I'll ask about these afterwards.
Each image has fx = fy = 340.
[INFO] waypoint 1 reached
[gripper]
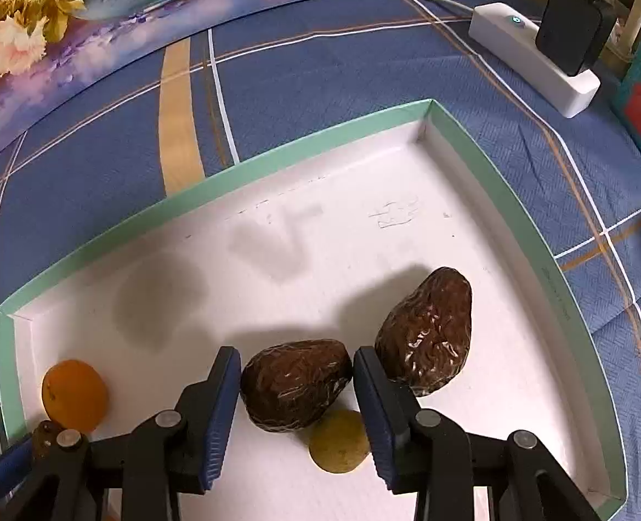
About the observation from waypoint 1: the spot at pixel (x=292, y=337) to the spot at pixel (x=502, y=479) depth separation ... 8.4 centimeters.
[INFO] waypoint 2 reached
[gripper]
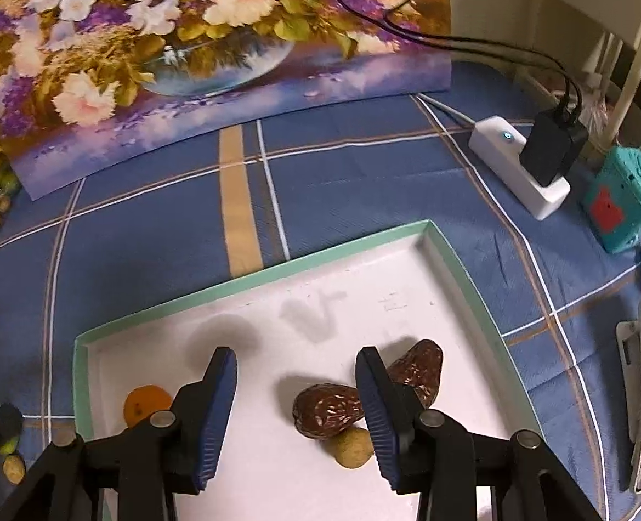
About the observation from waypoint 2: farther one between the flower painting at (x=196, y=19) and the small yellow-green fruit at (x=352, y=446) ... The flower painting.
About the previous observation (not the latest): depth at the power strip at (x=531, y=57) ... 17.9 centimeters.
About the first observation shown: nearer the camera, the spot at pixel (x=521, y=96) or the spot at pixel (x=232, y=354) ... The spot at pixel (x=232, y=354).
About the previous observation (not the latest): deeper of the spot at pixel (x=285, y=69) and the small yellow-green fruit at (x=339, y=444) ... The spot at pixel (x=285, y=69).
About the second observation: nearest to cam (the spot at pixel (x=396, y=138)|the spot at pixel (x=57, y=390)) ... The spot at pixel (x=57, y=390).
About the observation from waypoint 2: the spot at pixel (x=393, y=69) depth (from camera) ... 34.1 centimeters.
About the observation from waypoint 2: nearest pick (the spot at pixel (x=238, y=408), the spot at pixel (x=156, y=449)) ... The spot at pixel (x=156, y=449).
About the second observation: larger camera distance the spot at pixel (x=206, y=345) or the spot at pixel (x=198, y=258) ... The spot at pixel (x=198, y=258).
